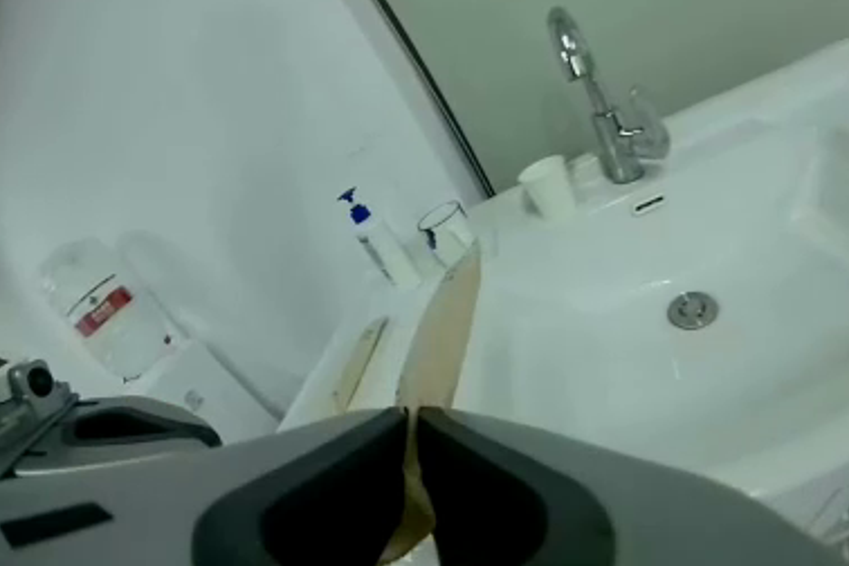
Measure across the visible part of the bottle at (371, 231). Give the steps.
Physical size ≈ 19.4 cm
Edge pixels: (341, 194), (413, 284)
Size in pixels = √((413 - 341)² + (284 - 194)²) = 115 px
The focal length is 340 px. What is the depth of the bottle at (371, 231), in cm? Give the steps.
Depth = focal length × physical size / size in pixels = 340 × 19.4 / 115 = 57.4 cm
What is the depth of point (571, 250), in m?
0.47
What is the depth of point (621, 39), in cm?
53.3
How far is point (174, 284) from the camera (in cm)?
95.0
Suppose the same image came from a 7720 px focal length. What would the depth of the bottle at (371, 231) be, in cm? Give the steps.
Depth = focal length × physical size / size in pixels = 7720 × 19.4 / 115 = 1302.3 cm
